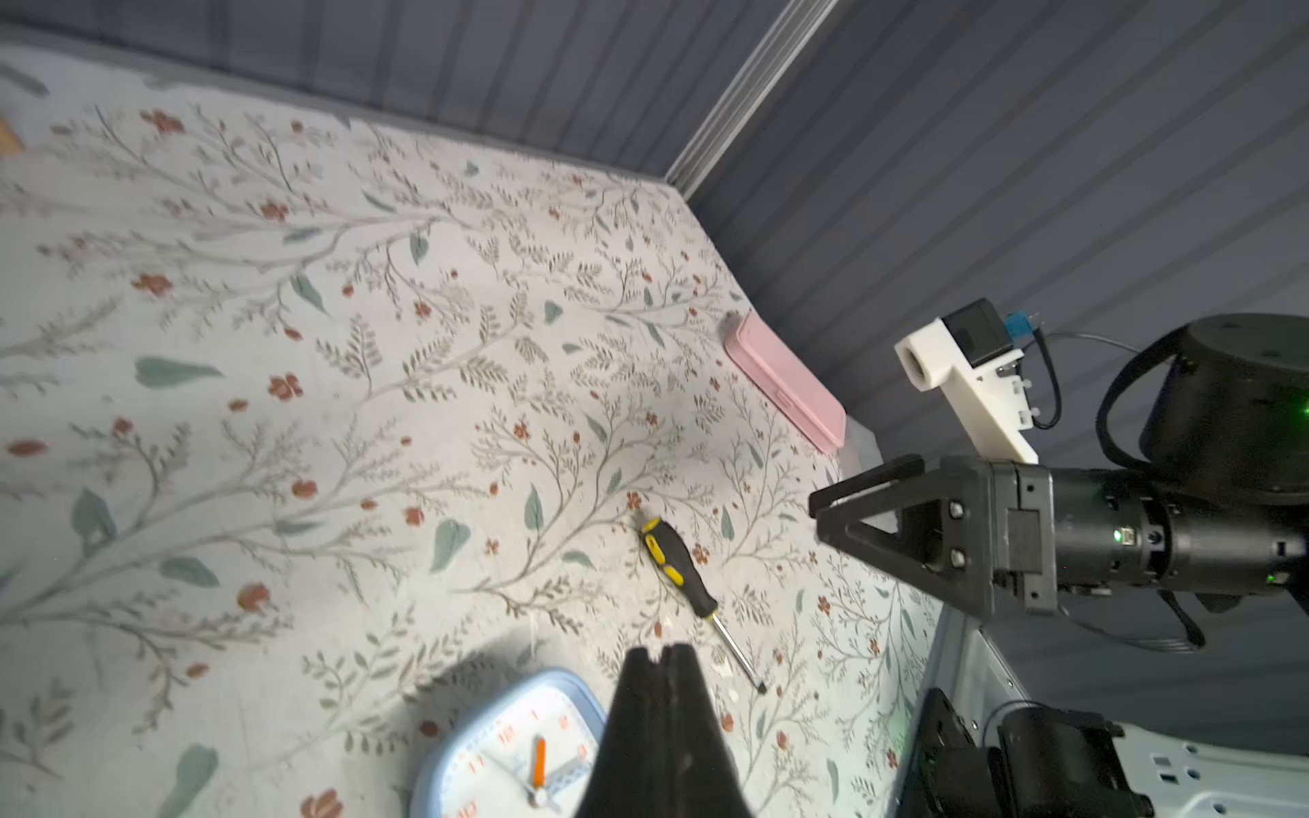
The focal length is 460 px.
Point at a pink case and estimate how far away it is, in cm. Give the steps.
Pixel: (782, 383)
Edges: (734, 325), (843, 443)
Size in the image = √((843 − 734)² + (443 − 325)²) = 161 px
Actual size ≈ 19.9 cm
Depth = focal length × actual size / size in the image = 460 × 19.9 / 161 = 56.9 cm
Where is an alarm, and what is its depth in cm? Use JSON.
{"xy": [495, 751], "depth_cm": 21.6}
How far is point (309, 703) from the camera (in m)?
0.205
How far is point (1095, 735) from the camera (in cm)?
34.0
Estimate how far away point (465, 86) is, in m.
0.470
